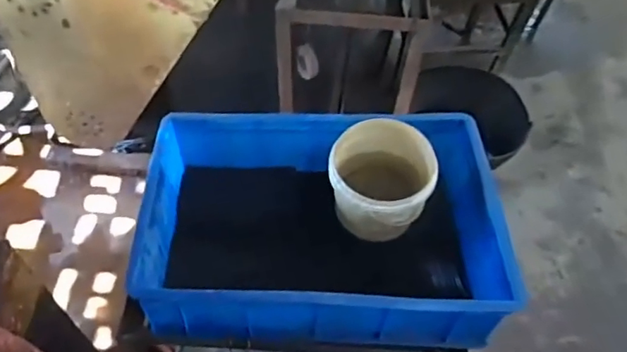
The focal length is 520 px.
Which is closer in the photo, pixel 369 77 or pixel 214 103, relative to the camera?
pixel 214 103

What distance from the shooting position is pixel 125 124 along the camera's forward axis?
1.465 metres

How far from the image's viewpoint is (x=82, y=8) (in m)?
1.153

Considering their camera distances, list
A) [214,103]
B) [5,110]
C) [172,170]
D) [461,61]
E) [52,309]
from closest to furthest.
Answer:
[172,170]
[52,309]
[214,103]
[5,110]
[461,61]

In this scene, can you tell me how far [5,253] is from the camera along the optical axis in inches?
31.38

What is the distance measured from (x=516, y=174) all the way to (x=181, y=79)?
1115 mm

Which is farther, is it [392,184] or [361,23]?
[361,23]

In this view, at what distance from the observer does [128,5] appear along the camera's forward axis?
1.152 metres

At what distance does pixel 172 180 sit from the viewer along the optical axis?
0.882m

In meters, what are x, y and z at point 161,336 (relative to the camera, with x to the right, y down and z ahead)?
(-0.228, 0.243, 0.761)

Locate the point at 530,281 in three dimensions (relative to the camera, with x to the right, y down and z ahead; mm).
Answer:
(654, 323, 1669)

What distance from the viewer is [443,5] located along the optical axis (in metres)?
2.278

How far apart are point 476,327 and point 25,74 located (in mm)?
1252

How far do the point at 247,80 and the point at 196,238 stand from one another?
2.103 ft

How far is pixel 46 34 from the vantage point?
3.984 feet

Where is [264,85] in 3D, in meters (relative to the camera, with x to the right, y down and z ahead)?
(-0.139, -0.251, 1.440)

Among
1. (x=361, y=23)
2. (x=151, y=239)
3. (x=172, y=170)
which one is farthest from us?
(x=361, y=23)

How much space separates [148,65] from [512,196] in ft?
4.032

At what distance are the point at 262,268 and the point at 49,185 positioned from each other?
1.088 metres

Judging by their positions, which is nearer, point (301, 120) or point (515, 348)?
point (301, 120)

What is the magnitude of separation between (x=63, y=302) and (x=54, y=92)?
59.6cm

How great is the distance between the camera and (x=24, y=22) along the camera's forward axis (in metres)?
1.178

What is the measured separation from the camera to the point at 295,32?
52.32 inches
